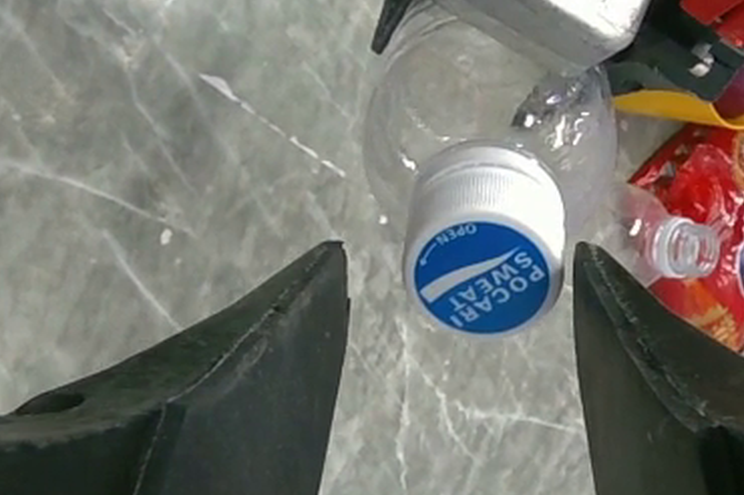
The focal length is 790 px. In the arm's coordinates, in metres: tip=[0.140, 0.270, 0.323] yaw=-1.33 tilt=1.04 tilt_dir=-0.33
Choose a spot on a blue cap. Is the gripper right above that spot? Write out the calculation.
Blue cap: at (487, 240)
Going straight down, the gripper lands at: (457, 262)
Gap right in the picture ≈ -0.001 m
Gap up in the picture ≈ 0.005 m
Picture right, in the arm's axes = (cos(yaw), sin(yaw)) = (cos(-1.33), sin(-1.33)) = (0.238, -0.971)
Picture up, in the arm's axes = (-sin(yaw), cos(yaw)) = (0.971, 0.238)
Move = gap right · picture right + gap up · picture up = -0.001 · (0.238, -0.971) + 0.005 · (0.971, 0.238) = (0.005, 0.002) m
Goal = tip + move = (0.140, 0.270) + (0.005, 0.002) = (0.145, 0.272) m
Length of the move = √(0.005² + 0.002²) = 0.005 m
Lined up (within 0.02 m)? 0.005 < 0.02, so yes
